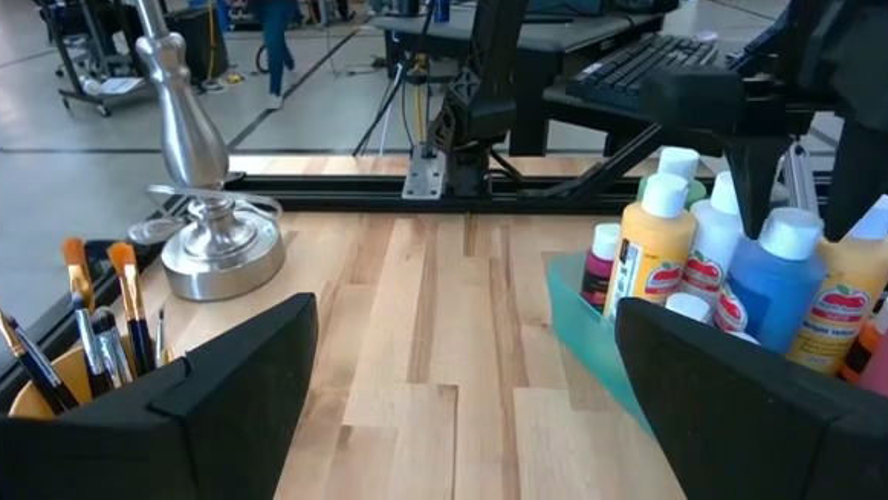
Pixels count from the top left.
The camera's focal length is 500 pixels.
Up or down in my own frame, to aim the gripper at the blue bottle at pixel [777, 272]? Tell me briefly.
Move the gripper down.
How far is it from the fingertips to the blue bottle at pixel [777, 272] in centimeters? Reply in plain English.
Distance from the fingertips to the blue bottle at pixel [777, 272]: 27.9 cm.
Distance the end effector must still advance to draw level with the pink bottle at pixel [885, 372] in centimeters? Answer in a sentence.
The forward distance from the fingertips along the approach axis to the pink bottle at pixel [885, 372] is 15.5 cm.
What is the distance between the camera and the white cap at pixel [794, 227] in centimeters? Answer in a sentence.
From the viewpoint of this photo, the white cap at pixel [794, 227] is 29.2 cm away.
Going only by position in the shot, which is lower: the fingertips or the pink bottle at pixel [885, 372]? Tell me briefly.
In the shot, the pink bottle at pixel [885, 372] appears lower than the fingertips.
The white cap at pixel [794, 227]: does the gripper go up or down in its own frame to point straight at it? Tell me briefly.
Move down.
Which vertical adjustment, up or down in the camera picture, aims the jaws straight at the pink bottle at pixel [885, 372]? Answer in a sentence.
Seen from the hand camera, aiming at the pink bottle at pixel [885, 372] calls for a shift down.
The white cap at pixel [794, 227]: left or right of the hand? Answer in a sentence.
To bring the tool in line with the white cap at pixel [794, 227], nudge it right.
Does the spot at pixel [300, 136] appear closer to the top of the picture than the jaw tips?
Yes.
